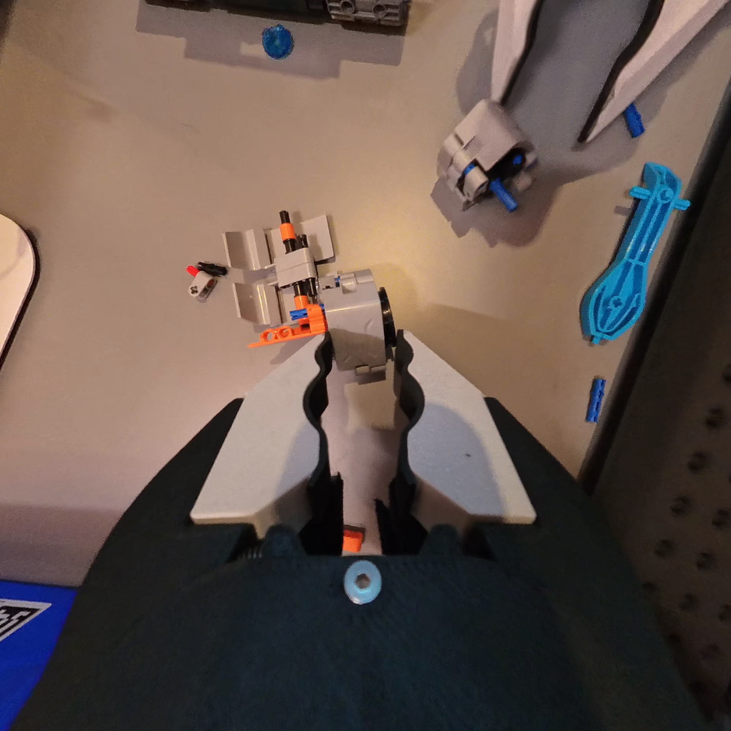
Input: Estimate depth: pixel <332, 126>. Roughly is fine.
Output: 0.18 m
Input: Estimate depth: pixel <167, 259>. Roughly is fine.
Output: 0.19 m
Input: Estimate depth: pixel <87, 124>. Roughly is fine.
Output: 0.19 m
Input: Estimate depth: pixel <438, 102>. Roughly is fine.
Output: 0.17 m
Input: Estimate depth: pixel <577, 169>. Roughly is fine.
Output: 0.17 m
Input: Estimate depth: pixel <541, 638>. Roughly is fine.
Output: 0.04 m
